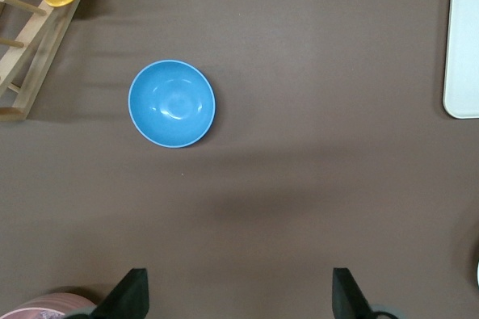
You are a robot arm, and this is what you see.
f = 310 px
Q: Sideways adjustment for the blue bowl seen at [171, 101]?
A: left 0.139 m
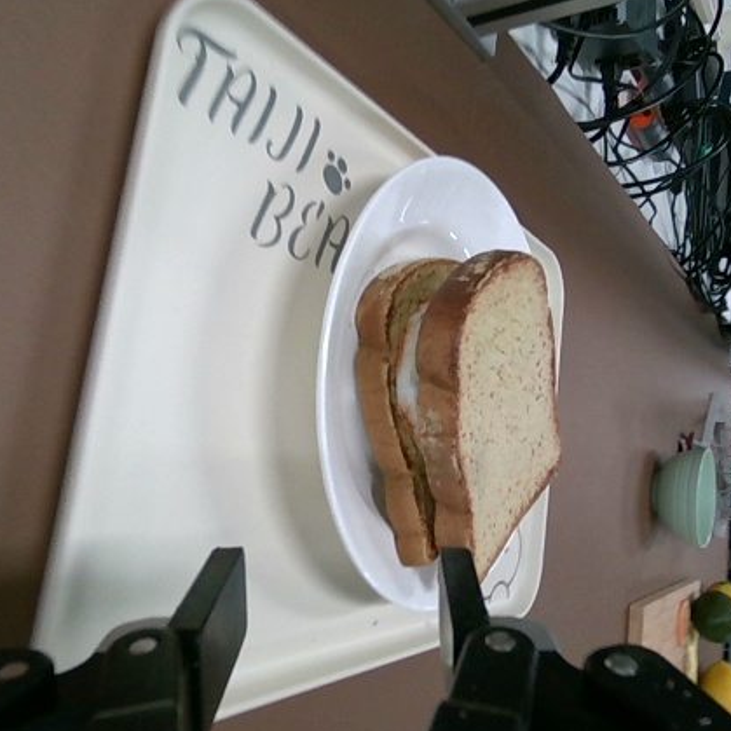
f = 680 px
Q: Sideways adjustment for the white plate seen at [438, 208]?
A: right 0.038 m
